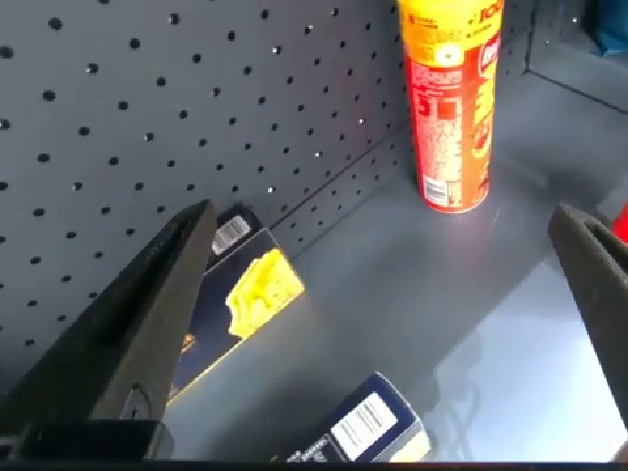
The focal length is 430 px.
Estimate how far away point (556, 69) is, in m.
0.48
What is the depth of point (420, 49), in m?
0.31
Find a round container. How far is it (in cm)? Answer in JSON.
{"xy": [449, 26], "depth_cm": 28.5}
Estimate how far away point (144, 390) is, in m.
0.08
